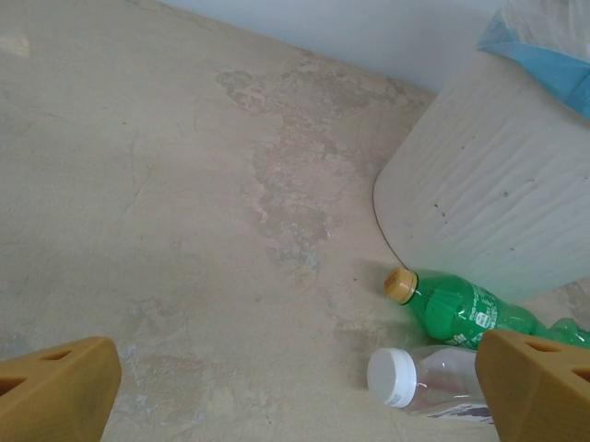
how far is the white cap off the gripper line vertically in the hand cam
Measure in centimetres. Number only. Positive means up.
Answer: -14
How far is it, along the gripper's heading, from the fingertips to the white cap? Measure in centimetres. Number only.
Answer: 11
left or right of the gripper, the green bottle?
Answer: right
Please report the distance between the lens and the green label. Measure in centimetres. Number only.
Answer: 31
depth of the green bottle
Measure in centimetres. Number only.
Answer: 31
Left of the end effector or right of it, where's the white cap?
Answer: right
